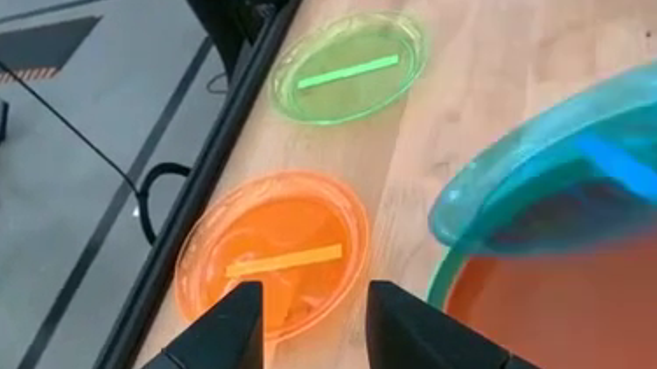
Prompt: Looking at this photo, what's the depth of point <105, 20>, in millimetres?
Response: roughly 3191 millimetres

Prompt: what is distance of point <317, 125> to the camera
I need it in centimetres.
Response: roughly 52.9 centimetres

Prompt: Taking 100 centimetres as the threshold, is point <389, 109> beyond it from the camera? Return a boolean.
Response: false

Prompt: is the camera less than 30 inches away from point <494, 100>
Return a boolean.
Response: true

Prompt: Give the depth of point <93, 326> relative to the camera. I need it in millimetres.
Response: roughly 1629 millimetres

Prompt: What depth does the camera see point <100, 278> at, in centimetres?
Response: roughly 176.3 centimetres

